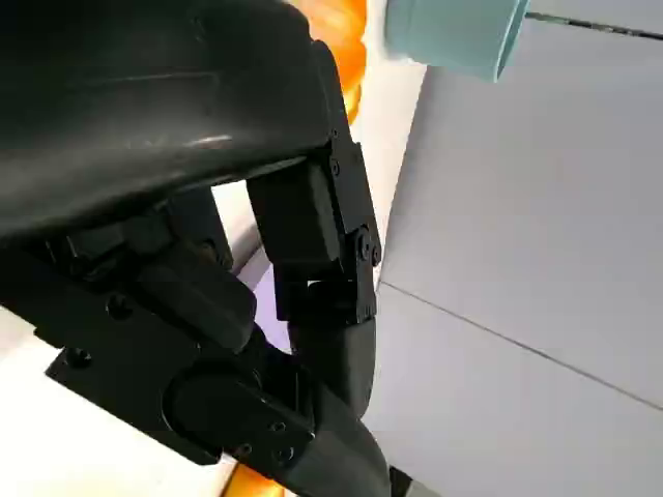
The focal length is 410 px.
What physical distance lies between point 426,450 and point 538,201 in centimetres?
40.9

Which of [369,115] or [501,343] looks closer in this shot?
[369,115]

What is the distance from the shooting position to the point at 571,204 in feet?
1.397

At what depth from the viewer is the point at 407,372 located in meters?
0.594

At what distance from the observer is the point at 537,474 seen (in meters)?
0.531

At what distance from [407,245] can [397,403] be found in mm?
251

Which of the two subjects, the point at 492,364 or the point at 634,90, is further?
the point at 492,364

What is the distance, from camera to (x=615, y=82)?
378mm

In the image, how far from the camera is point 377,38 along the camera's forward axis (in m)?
0.318

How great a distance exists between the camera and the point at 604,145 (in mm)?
397

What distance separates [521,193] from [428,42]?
0.725 ft

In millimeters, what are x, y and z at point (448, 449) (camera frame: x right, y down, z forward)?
(163, 295, 595)

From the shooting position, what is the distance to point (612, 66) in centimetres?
37.5

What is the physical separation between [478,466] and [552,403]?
16.0 centimetres

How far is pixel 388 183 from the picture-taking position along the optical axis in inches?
19.75

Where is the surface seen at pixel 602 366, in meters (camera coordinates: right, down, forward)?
(0.297, 0.130, 0.452)

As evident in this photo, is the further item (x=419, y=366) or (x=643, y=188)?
(x=419, y=366)

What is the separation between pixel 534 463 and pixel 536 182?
369 mm

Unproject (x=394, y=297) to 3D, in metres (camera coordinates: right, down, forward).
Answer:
(0.080, 0.067, 0.572)

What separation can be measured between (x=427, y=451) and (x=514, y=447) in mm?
133

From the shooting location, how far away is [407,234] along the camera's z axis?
1.775 ft
